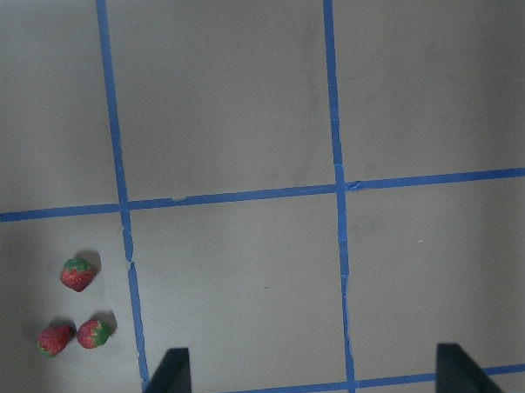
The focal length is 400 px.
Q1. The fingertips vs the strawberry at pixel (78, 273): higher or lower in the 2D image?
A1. lower

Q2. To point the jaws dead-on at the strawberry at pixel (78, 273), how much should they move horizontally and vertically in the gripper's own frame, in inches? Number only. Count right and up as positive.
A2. -9.0, -1.5

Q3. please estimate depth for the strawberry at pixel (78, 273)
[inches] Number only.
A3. 17.0

